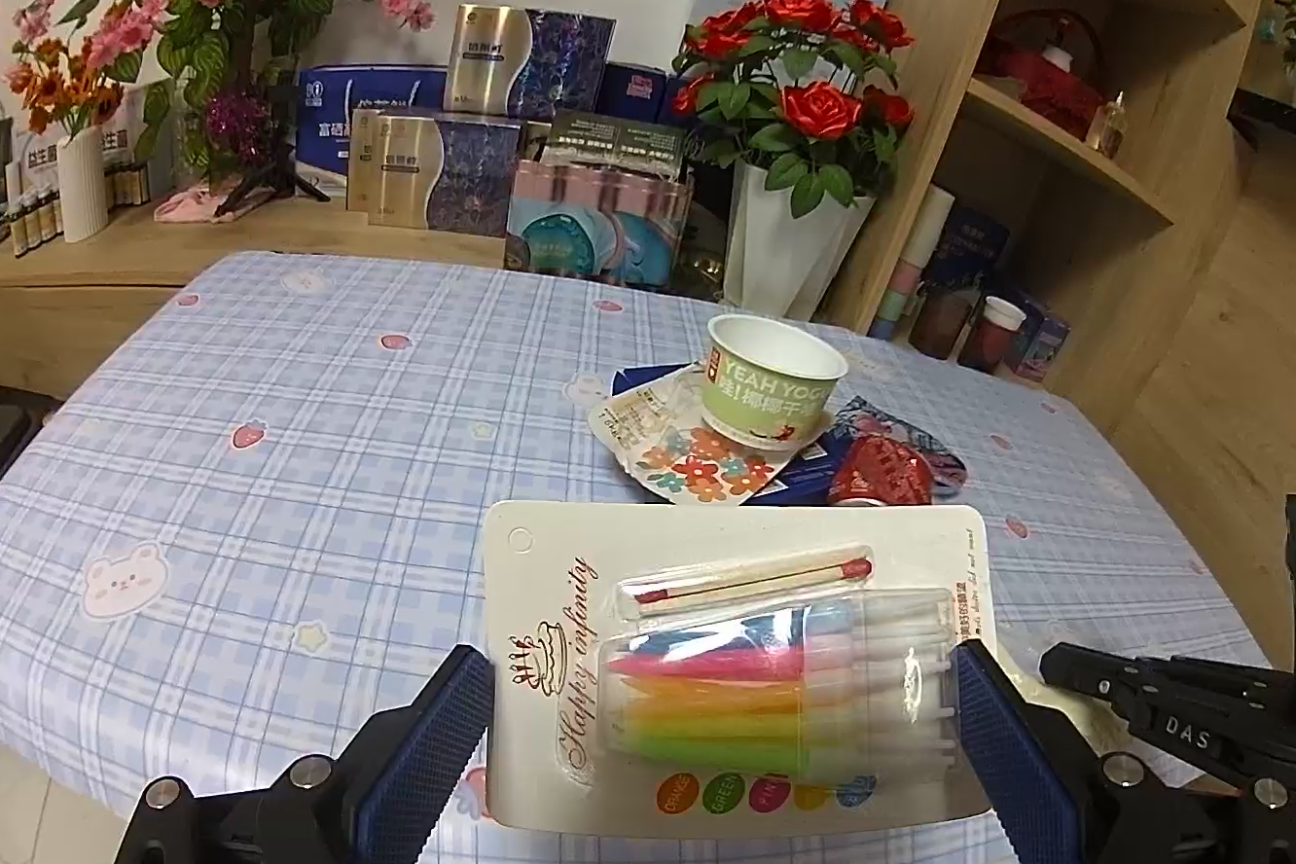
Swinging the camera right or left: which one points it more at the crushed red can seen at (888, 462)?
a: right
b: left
a: right
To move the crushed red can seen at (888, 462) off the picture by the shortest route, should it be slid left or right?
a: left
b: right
b: right
